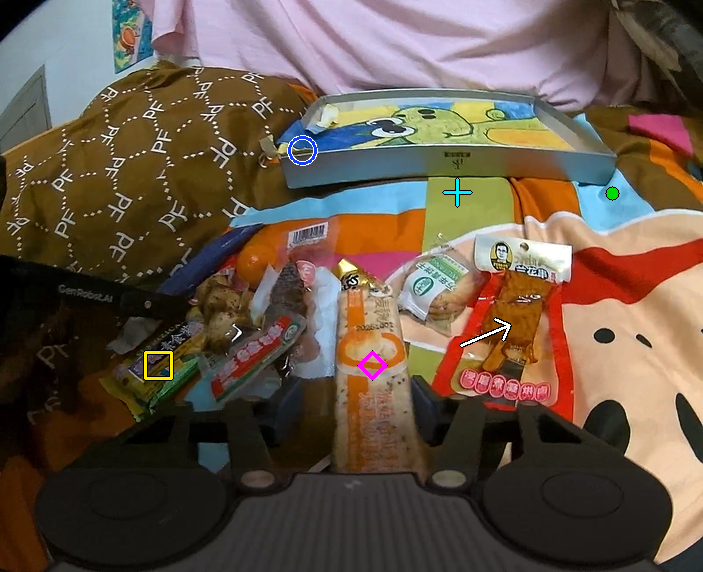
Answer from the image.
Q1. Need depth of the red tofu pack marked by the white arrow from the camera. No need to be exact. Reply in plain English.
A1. 19 centimeters.

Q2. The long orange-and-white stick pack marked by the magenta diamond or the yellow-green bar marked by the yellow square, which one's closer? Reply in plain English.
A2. The long orange-and-white stick pack is closest.

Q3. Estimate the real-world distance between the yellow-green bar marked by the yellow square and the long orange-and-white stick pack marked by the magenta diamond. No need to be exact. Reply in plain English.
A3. About 14 centimeters, straight-line.

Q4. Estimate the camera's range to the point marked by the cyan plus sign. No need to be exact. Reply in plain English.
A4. Its depth is about 27 centimeters.

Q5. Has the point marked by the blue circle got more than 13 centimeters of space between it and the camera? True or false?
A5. True.

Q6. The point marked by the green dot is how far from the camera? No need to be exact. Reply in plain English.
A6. 24 centimeters, roughly.

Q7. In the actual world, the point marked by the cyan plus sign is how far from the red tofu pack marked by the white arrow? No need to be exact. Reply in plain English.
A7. About 14 centimeters.

